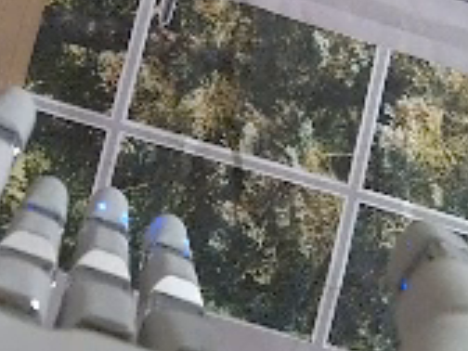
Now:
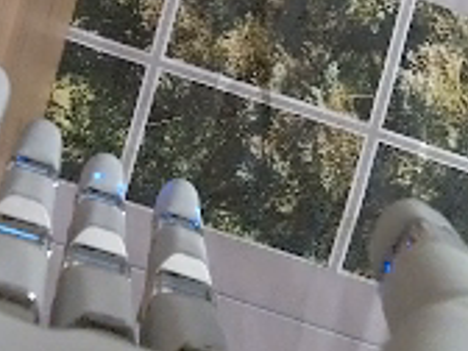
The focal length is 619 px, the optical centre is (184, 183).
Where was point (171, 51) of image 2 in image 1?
[133, 114]
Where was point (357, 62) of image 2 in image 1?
[333, 119]
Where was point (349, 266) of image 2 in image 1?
[335, 339]
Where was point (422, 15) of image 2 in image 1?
[397, 67]
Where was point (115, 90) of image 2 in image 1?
[73, 157]
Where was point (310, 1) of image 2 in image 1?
[279, 56]
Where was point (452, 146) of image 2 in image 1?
[437, 204]
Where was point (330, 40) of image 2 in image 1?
[303, 96]
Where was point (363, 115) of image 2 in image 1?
[341, 175]
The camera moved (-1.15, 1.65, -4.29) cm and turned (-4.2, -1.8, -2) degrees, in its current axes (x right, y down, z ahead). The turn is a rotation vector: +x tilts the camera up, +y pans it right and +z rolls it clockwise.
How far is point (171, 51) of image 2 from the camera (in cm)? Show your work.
In image 1: (133, 114)
Lens distortion: small, but non-square pixels can throw off triangulation
Estimated depth ≈ 53.5 cm
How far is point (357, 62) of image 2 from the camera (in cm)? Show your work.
In image 1: (333, 119)
Lens distortion: small, but non-square pixels can throw off triangulation
Estimated depth ≈ 53.8 cm
